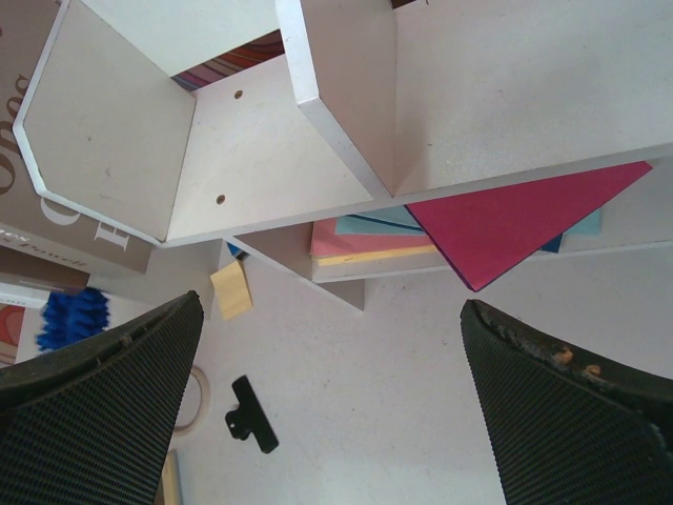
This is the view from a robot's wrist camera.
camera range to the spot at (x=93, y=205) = 0.274 meters
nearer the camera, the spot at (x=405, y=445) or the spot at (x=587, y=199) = the spot at (x=587, y=199)
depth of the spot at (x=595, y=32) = 0.212 meters
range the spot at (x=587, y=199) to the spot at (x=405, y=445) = 0.289 meters
